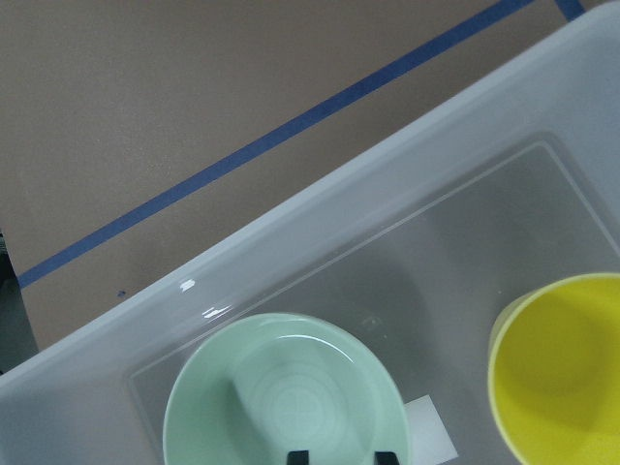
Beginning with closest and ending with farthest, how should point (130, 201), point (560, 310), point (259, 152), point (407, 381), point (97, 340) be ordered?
point (97, 340)
point (560, 310)
point (407, 381)
point (259, 152)
point (130, 201)

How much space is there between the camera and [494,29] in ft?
0.827

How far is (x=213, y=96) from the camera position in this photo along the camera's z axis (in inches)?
11.66

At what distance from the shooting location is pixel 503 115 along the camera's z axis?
19.9 centimetres

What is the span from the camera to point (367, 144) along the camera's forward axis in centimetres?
26.7

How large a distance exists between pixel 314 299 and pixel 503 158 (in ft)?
0.432

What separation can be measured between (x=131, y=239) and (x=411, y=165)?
7.85 inches

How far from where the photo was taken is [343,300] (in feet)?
0.862

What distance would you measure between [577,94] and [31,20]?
0.374 metres

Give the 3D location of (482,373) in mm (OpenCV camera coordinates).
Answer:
(92, 74, 240)

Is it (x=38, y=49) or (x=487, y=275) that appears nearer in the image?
(x=487, y=275)

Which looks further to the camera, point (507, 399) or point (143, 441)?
point (143, 441)

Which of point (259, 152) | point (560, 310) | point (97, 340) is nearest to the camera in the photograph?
point (97, 340)

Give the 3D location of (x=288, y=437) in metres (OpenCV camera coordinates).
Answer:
(-0.012, 0.112, 0.249)

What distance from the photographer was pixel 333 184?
163mm

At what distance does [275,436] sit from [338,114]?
0.622 feet

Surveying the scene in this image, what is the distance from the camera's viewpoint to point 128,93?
1.028 ft

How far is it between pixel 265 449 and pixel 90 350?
108mm

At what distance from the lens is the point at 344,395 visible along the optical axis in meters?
0.239

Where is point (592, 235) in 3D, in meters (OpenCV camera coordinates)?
(0.144, 0.000, 0.230)

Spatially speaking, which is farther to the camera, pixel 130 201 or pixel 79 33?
pixel 79 33

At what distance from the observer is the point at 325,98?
27.6 centimetres

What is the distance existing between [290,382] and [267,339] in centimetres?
2.7
